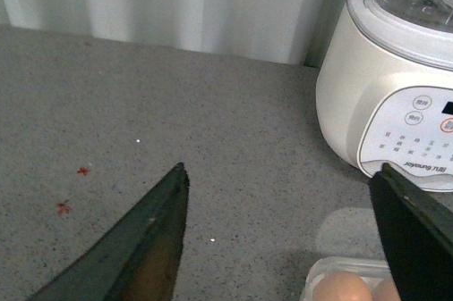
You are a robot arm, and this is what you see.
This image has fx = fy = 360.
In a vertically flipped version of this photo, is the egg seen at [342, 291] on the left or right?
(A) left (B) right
(B)
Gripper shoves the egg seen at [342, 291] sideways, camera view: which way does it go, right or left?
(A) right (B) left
(A)
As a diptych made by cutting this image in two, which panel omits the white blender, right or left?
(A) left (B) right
(A)
